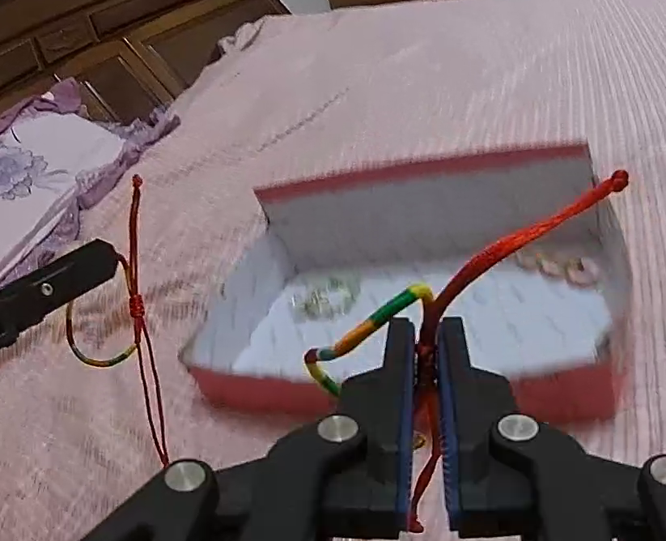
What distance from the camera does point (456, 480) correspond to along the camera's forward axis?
74 millimetres

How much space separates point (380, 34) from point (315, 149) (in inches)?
20.66

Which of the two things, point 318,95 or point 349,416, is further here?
point 318,95

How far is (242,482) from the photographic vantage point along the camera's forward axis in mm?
77

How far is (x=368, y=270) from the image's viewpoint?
42.1 centimetres

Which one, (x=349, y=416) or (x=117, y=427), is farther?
(x=117, y=427)

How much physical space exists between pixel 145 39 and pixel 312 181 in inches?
43.01

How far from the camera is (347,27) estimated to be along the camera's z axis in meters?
1.101

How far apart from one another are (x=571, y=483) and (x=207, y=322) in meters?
0.334

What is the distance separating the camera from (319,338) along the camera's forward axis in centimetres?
38.0

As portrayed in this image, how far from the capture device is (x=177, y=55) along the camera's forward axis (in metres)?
1.230

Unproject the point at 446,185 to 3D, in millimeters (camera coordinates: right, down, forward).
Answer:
(83, -62, 355)

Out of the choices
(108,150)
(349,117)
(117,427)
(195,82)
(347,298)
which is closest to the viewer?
(117,427)

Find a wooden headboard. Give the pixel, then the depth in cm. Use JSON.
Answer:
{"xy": [55, 25], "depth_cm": 104.3}

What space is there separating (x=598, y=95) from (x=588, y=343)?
34.8cm

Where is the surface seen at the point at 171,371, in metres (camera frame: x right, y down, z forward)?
(-0.131, 0.083, 0.382)

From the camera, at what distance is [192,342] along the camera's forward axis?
354 millimetres

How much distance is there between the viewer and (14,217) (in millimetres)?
691
